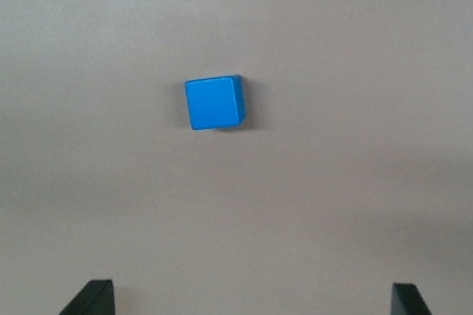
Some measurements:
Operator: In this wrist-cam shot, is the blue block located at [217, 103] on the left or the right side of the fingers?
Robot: left
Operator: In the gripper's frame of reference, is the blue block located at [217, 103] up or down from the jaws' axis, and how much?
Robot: up by 1.7 inches
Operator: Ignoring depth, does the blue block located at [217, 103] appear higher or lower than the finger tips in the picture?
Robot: higher
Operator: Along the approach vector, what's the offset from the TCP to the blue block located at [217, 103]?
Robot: 12.0 inches
